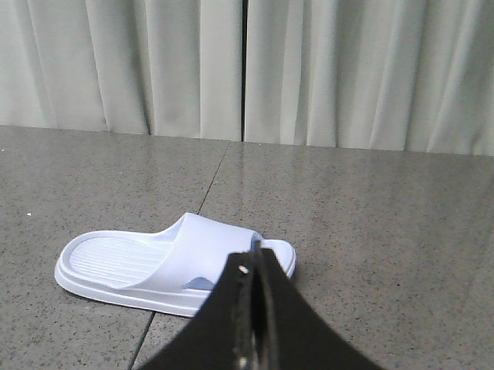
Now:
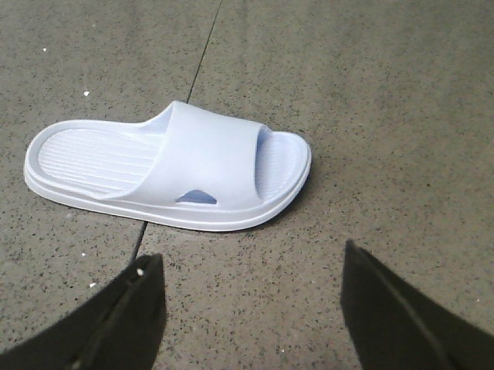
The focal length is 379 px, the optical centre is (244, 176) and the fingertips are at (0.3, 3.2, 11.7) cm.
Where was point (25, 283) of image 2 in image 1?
[43, 361]
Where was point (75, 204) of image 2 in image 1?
[94, 296]
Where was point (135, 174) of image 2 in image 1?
[148, 270]
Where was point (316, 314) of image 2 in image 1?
out of view
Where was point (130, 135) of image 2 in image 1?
[146, 242]
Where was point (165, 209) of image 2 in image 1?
[172, 296]
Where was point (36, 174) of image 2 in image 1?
[67, 269]
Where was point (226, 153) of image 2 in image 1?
[226, 248]
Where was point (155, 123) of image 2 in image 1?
[168, 233]
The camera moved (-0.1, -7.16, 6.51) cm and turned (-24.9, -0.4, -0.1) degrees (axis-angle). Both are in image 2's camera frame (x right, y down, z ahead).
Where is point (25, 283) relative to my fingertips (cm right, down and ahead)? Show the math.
Same point in image 1: (43, 361)
Lens distortion: small
Without the rotation = (43, 361) rotated by (24.9, 0.4, 0.1) degrees = (66, 183)
Shift in y = 183 − 283 = -100 px
Pixels from centre = 183 − 176 = 7 px
Depth = (focal length × move down − pixels from centre × move ahead) ÷ shift = (379 × (-7.16) − 7 × 6.51) ÷ (-100) = (-2713.64 − 45.57) ÷ (-100) = -2759.21 ÷ (-100) = 27.6 cm
Right of the camera ≈ -15.8 cm
Down from the camera ≈ 7.7 cm
Offset = (right, down, depth) − fingertips = (-15.8, 7.7, 27.6) − (0.3, 3.2, 11.7) = (-16.1, 4.5, 15.9) cm
Between the fingers? no
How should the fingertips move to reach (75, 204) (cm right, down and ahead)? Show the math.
Same point in image 1: (94, 296)
Lens distortion: small
Without the rotation = (94, 296) rotated by (24.9, 0.4, 0.1) degrees = (103, 127)
Shift in y = 127 − 204 = -77 px
Pixels from centre = 127 − 176 = -49 px
Depth = (focal length × move down − pixels from centre × move ahead) ÷ shift = (379 × (-7.16) − (-49) × 6.51) ÷ (-77) = (-2713.64 − (-318.99)) ÷ (-77) = -2394.65 ÷ (-77) = 31.1 cm
Right of the camera = (x − centre x) × depth ÷ focal length = (75 − 244) × 31.1 ÷ 379 = -13.9 cm
Down from the camera = (y − centre y) × depth ÷ focal length = (204 − 176) × 31.1 ÷ 379 = 2.3 cm
Offset = (right, down, depth) − fingertips = (-13.9, 2.3, 31.1) − (0.3, 3.2, 11.7) = (-14.2, -0.9, 19.4) cm
Between the fingers? no
